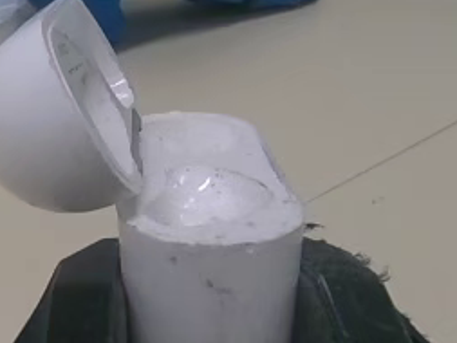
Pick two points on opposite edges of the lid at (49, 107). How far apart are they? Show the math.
Physical span ≈ 2.1 cm
Endpoints: (13, 34), (100, 209)
Span in the image = √((100 - 13)² + (209 - 34)²) = 195 px
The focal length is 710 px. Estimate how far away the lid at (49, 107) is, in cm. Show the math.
Depth = focal length · physical span / span in the image = 710 · 2.1 / 195 = 7.6 cm
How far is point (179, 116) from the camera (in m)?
0.09
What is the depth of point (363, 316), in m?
0.07
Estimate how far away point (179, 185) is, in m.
0.08
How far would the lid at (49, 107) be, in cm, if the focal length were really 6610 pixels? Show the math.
Depth = focal length · physical span / span in the image = 6610 · 2.1 / 195 = 71.2 cm
